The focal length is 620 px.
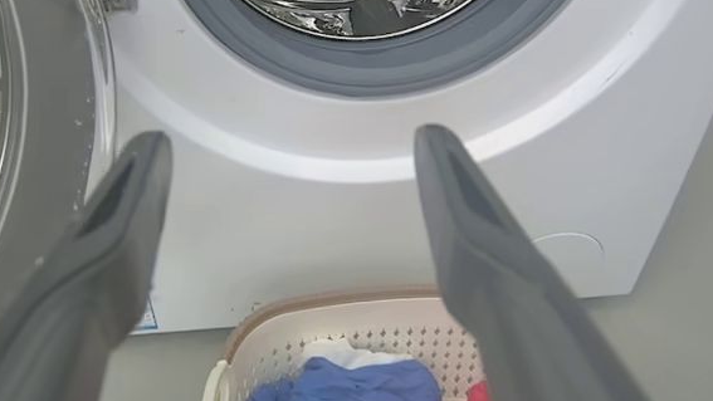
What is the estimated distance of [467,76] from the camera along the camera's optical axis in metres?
0.52

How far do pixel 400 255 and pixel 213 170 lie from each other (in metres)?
0.21

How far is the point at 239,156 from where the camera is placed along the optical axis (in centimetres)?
53.3

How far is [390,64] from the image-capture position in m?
0.52

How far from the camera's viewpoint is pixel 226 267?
0.62m

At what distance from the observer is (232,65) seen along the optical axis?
0.49 m

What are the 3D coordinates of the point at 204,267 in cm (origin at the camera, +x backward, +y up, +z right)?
(-61.9, -6.5, -15.1)

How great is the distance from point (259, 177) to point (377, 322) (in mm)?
177

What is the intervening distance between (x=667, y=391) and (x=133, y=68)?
616 millimetres

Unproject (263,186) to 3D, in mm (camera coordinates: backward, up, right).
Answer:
(-555, 13, -84)

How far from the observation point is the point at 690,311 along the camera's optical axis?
76.4 centimetres

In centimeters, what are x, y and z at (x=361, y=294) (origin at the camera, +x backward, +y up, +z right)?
(-57.8, -8.3, 0.3)

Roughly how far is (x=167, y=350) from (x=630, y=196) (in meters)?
0.51

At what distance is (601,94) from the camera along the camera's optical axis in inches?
20.90

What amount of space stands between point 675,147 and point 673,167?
0.03m

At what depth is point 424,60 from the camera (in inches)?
20.23

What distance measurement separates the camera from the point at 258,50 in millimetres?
487

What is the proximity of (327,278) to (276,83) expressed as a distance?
0.755 feet
